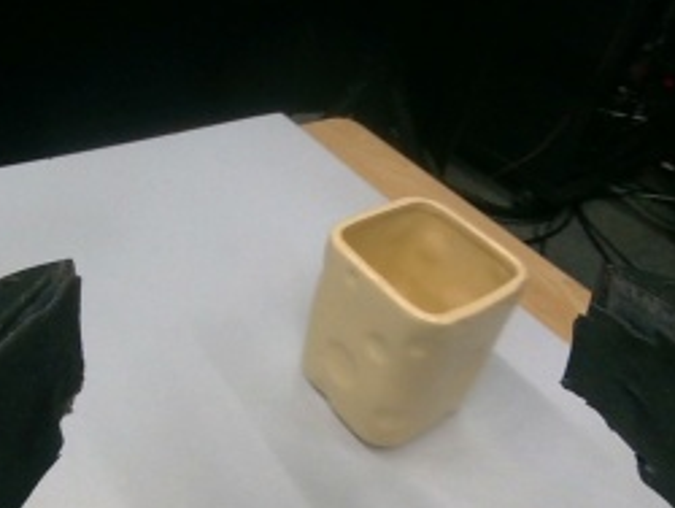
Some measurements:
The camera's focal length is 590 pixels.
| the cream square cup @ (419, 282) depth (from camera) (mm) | 350 |
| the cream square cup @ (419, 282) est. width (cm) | 10 |
